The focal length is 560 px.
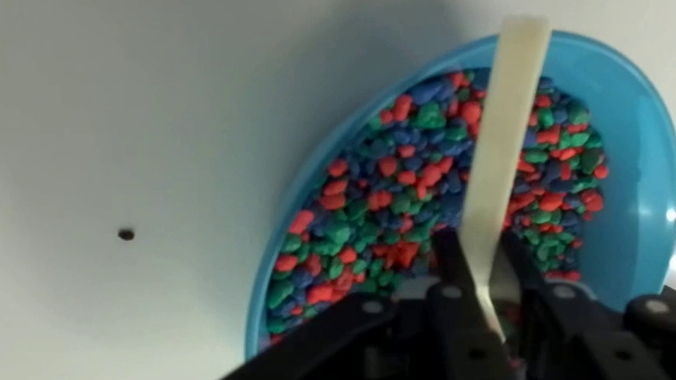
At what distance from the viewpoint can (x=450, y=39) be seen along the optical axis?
0.716 ft

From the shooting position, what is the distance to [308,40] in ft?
0.639

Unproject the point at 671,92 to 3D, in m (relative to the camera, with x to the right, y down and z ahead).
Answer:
(0.174, -0.051, 0.284)

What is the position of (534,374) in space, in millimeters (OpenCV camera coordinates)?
(46, 43, 126)

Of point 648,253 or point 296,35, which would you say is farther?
point 648,253

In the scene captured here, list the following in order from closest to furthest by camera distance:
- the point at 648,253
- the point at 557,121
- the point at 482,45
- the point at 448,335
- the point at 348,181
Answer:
the point at 448,335 → the point at 482,45 → the point at 348,181 → the point at 557,121 → the point at 648,253

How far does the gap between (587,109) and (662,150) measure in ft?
0.102

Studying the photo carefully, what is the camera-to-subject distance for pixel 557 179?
21.1 centimetres

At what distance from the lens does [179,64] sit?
0.591 ft

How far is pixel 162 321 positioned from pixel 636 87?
18.3 cm

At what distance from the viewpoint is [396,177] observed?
0.180m

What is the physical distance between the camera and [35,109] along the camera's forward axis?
168 millimetres

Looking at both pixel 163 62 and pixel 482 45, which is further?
pixel 163 62

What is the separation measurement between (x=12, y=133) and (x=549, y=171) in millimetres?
180

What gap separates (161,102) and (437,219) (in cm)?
9.9

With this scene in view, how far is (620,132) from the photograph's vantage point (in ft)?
0.655

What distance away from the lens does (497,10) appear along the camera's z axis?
22.3cm

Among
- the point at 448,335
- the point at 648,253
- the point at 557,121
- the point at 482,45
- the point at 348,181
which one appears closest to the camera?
the point at 448,335

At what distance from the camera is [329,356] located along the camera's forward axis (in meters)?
0.103

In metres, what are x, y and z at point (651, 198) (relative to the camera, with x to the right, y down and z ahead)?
(0.121, 0.003, 0.209)

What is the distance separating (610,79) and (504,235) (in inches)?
2.60

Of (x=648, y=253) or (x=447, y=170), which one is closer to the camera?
(x=447, y=170)

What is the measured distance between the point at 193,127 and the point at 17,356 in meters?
0.096
